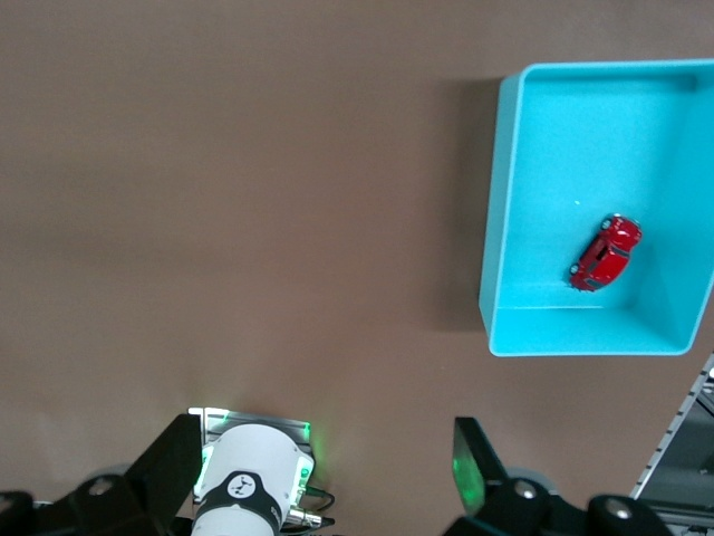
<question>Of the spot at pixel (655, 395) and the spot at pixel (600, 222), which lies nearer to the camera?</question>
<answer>Pretty sure it's the spot at pixel (600, 222).</answer>
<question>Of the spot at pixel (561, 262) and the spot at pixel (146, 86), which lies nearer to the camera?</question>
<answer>Pretty sure it's the spot at pixel (146, 86).</answer>
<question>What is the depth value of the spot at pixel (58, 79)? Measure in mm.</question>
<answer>Close to 497 millimetres.</answer>
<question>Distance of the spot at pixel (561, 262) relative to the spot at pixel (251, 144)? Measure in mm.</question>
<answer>Roughly 432 millimetres in a straight line.</answer>
